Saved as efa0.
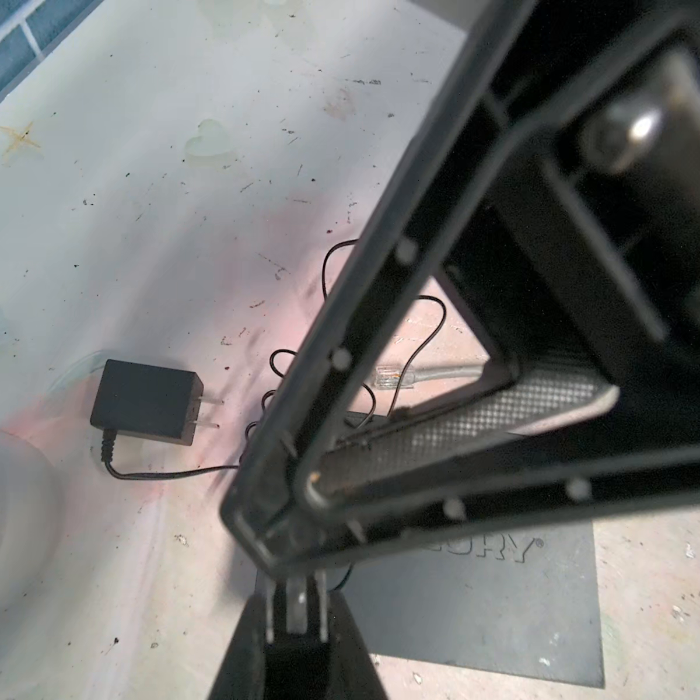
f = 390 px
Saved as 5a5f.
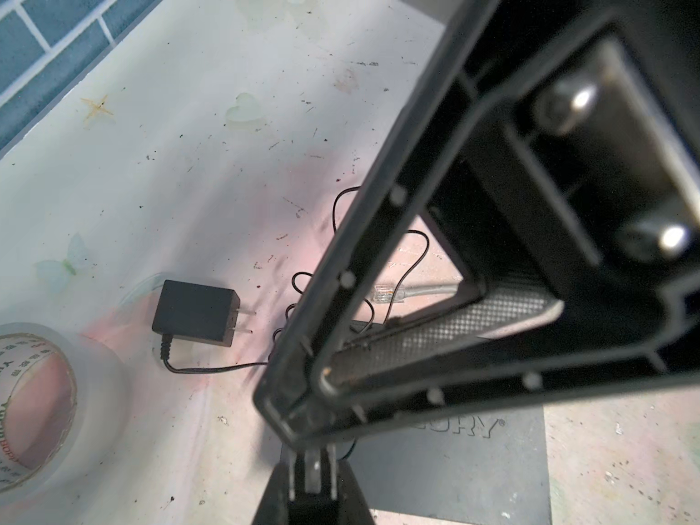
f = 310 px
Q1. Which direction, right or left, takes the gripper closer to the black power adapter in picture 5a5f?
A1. left

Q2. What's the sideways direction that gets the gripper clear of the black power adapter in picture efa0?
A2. right

